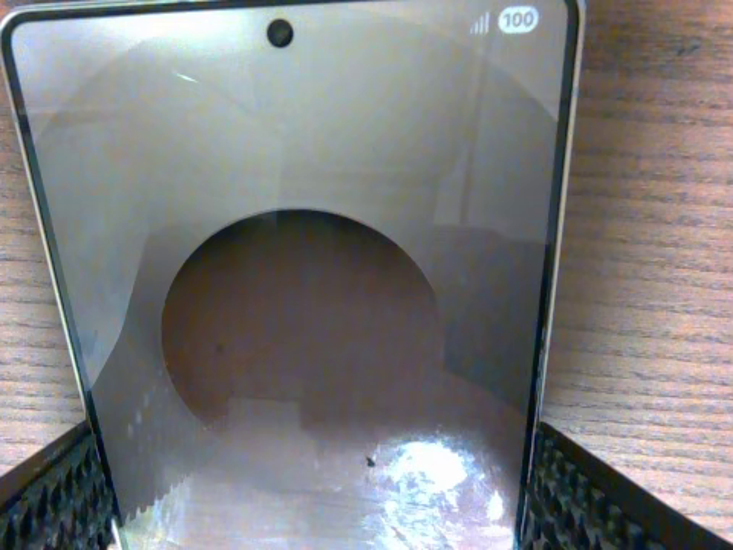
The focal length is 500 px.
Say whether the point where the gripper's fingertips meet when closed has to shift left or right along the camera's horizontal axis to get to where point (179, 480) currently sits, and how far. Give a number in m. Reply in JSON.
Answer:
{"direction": "left", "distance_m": 0.026}

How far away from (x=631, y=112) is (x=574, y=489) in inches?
2.39

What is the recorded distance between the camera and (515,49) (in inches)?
2.71

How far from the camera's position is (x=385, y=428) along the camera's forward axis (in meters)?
0.087

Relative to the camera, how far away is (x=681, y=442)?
10.1 centimetres

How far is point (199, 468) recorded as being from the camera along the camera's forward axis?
0.088 m

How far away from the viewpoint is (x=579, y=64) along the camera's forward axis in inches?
2.99

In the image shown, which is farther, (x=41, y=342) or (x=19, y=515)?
(x=41, y=342)

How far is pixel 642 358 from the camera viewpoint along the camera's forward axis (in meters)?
0.094

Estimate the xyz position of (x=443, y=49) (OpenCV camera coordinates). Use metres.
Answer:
(0.010, -0.030, 0.068)

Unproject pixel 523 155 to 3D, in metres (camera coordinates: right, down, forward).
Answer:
(0.023, -0.017, 0.074)

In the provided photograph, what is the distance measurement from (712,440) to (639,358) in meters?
0.026

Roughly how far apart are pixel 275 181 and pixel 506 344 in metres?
0.046

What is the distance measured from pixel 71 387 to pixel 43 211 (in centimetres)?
3.6

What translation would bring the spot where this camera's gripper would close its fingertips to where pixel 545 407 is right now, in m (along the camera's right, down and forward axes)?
(0.042, -0.009, 0.002)

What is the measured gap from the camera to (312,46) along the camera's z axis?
6.6cm

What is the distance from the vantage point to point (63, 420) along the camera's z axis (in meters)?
0.092

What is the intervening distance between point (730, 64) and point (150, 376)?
10.3 cm

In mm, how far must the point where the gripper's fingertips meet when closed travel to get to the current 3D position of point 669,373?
66

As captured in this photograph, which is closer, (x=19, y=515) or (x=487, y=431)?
(x=19, y=515)

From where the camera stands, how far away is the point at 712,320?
0.304 feet

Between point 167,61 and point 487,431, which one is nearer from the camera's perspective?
point 167,61

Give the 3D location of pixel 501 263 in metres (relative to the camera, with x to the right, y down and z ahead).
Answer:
(0.021, -0.002, 0.079)
